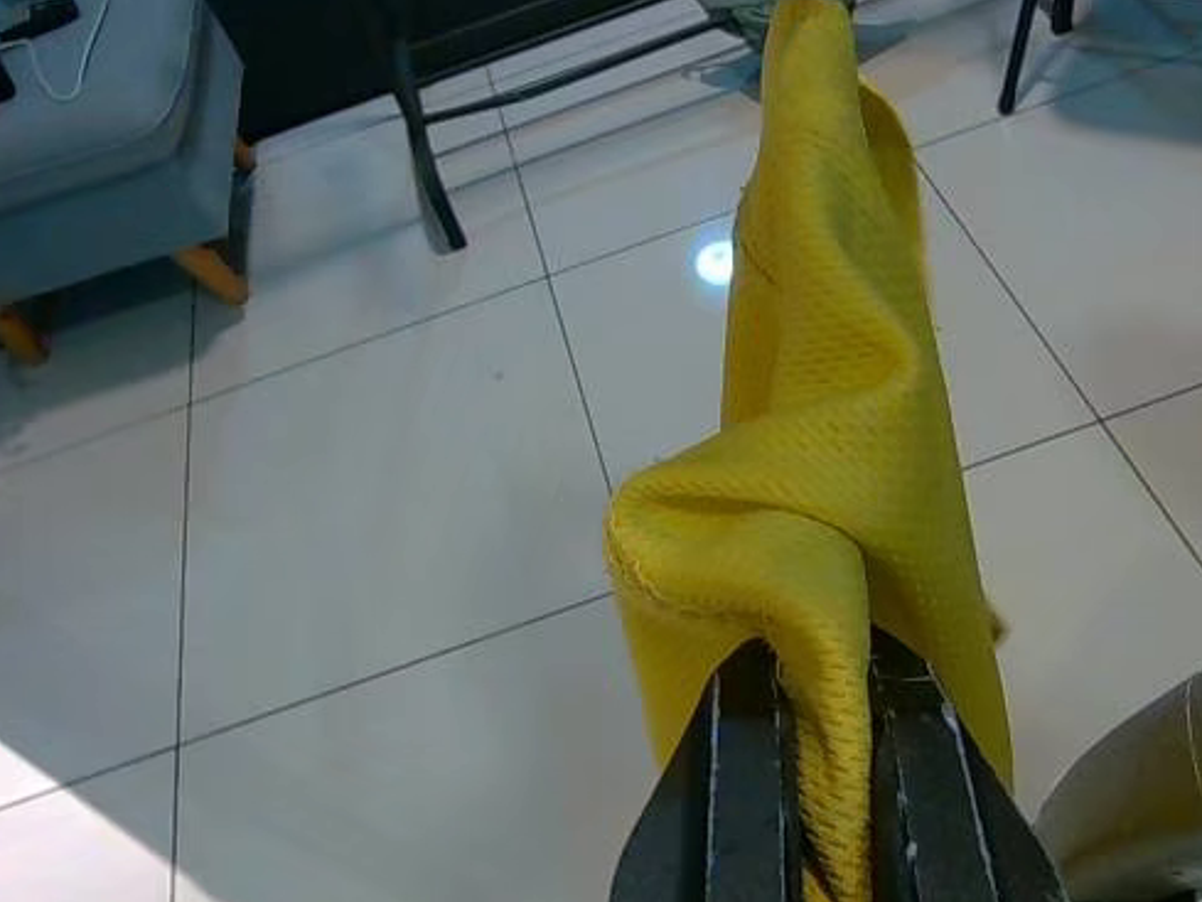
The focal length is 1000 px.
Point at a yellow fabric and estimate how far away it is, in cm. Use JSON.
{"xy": [809, 527], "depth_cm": 10.2}
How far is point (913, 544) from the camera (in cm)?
10.7
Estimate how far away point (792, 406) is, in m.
0.117
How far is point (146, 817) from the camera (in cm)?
104.1
